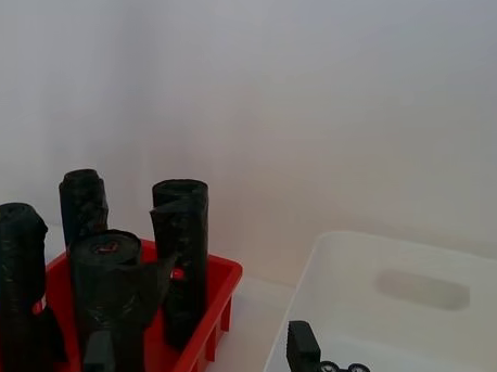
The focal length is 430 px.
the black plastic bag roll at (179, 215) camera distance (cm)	35
